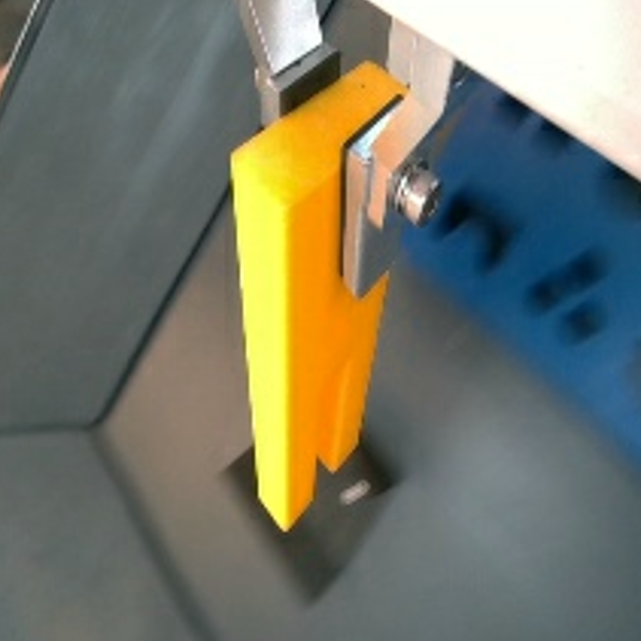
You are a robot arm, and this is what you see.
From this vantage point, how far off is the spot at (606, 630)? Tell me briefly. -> It's roughly 33.2 cm from the lens.
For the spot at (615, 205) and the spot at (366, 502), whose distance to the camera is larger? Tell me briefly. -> My answer is the spot at (366, 502).
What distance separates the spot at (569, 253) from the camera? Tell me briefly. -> Estimated at 32.1 cm.
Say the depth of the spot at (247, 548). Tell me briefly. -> Approximately 45.6 cm.
